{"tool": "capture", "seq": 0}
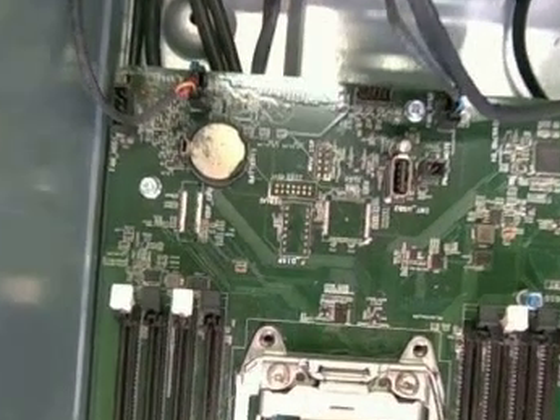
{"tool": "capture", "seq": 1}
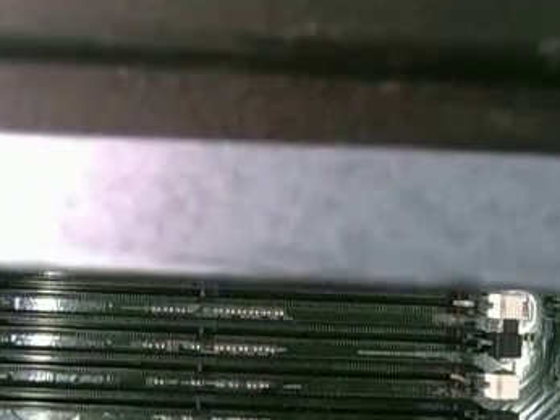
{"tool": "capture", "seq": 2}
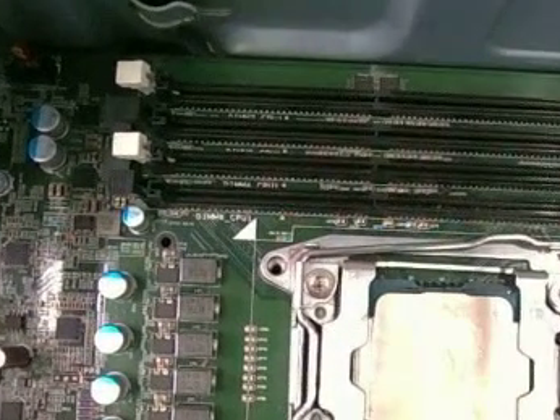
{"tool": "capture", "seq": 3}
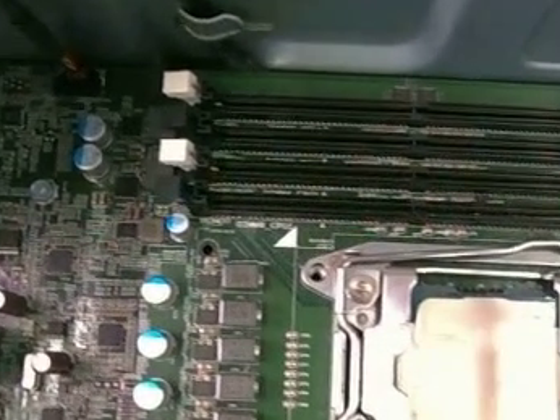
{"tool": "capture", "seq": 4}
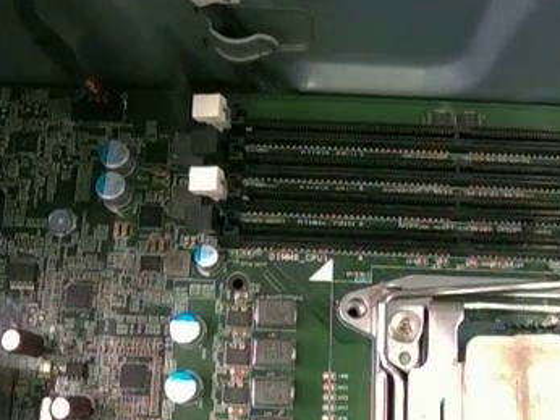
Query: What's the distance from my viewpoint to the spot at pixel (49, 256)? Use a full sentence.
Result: The spot at pixel (49, 256) sits 17.8 centimetres from the camera.
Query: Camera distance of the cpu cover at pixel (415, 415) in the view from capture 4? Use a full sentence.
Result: The cpu cover at pixel (415, 415) in the view from capture 4 has a depth from the camera of 15.8 centimetres.
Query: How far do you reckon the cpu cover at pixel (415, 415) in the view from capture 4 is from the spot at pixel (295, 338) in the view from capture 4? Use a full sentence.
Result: The distance of the cpu cover at pixel (415, 415) in the view from capture 4 from the spot at pixel (295, 338) in the view from capture 4 is about 3.7 centimetres.
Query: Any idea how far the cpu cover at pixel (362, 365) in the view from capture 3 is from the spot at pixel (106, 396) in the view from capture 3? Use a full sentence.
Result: The spot at pixel (106, 396) in the view from capture 3 lies at a distance from the cpu cover at pixel (362, 365) in the view from capture 3 of about 7.2 centimetres.
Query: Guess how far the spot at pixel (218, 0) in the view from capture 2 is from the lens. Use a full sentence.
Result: Along the camera's viewing axis, the spot at pixel (218, 0) in the view from capture 2 is 17.6 centimetres out.
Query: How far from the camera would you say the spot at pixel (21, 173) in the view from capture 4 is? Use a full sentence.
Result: The depth of the spot at pixel (21, 173) in the view from capture 4 is 18.5 centimetres.
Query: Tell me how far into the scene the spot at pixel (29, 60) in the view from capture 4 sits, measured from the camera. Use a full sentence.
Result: The depth of the spot at pixel (29, 60) in the view from capture 4 is 17.6 centimetres.
